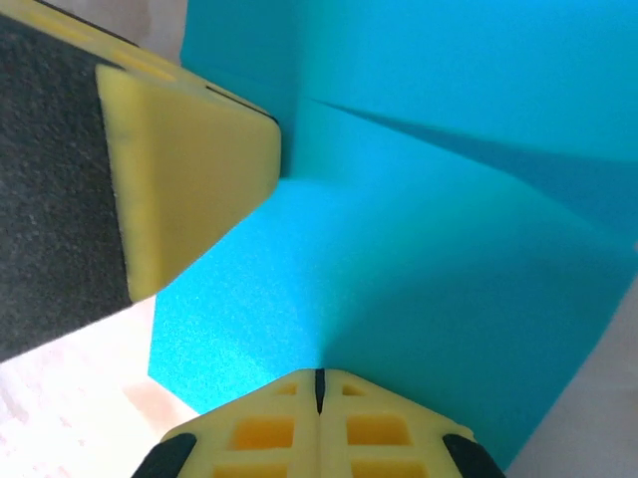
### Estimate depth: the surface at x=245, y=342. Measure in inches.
~4.1 in

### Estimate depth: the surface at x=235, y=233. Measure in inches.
~3.9 in

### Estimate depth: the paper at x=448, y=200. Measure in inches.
~2.8 in

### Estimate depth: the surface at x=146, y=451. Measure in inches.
~5.6 in

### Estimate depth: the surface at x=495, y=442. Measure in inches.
~3.1 in

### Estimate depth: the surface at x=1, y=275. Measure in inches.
~2.0 in

